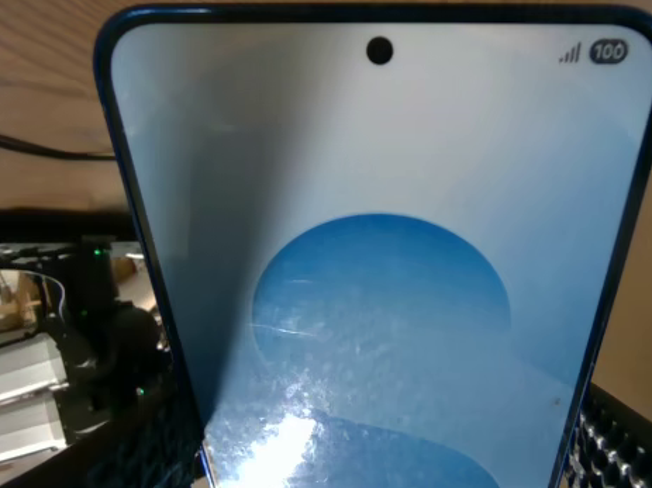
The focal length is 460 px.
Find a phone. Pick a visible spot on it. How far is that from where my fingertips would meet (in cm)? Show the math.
Where the fingertips would meet: pixel (378, 405), depth ≈ 9.5 cm
Phone: pixel (385, 156), depth ≈ 6.5 cm
Ahead = object depth - fingertip depth = 6.5 - 9.5 = -3.0 cm
Right of the fingertips ≈ 0.1 cm
Down from the fingertips ≈ -4.6 cm
Total distance = sqrt(ahead^2 + right^2 + down^2) = sqrt((-3.0)^2 + 0.1^2 + (-4.6)^2) = 5.5 cm
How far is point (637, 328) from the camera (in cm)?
87.3
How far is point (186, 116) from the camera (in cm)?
6.3
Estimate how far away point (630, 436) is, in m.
0.070
